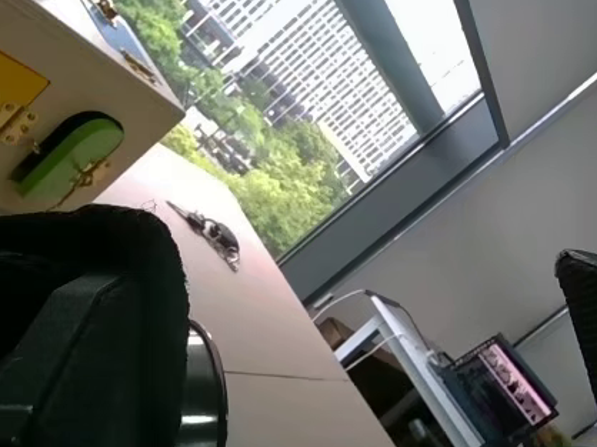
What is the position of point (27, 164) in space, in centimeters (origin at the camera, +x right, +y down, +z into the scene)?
(-16.7, -3.5, 35.1)

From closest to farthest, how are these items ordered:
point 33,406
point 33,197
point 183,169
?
point 33,406, point 33,197, point 183,169

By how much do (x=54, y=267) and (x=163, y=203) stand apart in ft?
1.74

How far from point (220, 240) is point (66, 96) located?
38.7 centimetres

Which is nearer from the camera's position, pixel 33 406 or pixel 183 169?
pixel 33 406

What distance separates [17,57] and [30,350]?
0.873 ft

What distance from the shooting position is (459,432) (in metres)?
1.17

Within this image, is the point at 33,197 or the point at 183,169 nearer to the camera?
the point at 33,197

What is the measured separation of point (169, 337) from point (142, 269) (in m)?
0.01

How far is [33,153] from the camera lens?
347 millimetres

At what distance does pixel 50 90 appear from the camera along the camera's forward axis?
31.9 cm

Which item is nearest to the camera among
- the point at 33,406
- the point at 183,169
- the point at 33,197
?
the point at 33,406

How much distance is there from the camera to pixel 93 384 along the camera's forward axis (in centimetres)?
7.2

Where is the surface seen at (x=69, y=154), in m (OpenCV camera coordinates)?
(-0.141, -0.041, 0.351)

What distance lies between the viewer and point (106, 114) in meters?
0.36

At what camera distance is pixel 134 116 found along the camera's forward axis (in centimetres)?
37.6

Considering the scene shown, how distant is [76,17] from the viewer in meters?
0.32

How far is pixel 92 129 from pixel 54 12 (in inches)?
3.13

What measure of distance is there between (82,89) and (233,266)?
0.37 m

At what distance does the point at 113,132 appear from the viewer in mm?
366

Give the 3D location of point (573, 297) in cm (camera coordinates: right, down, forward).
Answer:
(4.8, 1.3, 9.9)

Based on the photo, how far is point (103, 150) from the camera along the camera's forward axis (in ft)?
1.23
